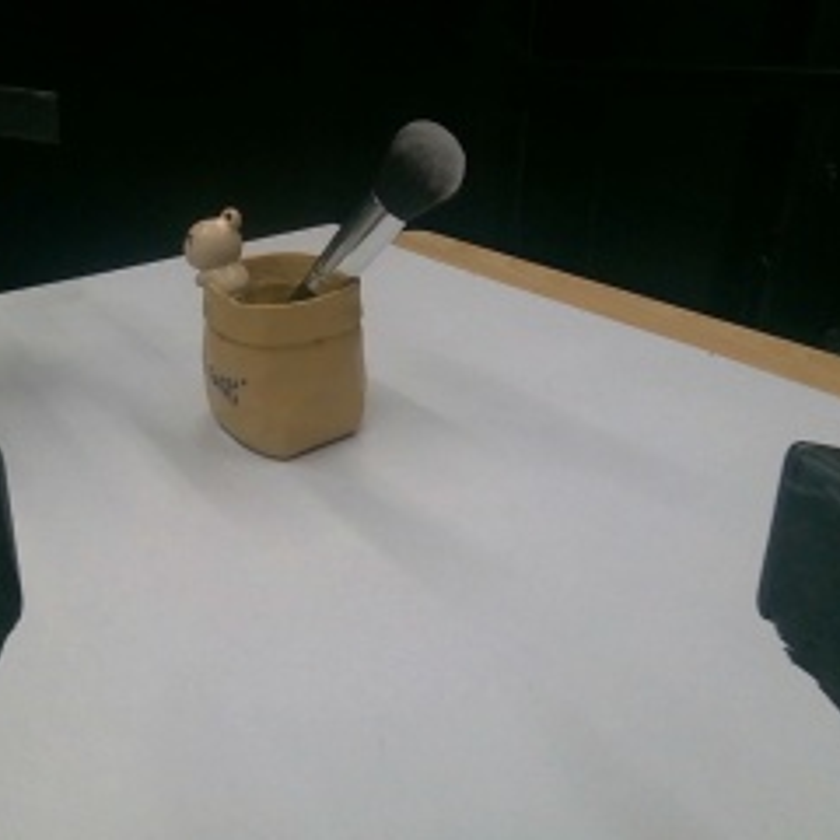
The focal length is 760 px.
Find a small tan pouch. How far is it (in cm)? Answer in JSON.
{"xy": [285, 348], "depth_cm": 33.3}
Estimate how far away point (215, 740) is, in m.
0.223
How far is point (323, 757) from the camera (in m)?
0.216
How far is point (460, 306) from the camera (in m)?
0.528
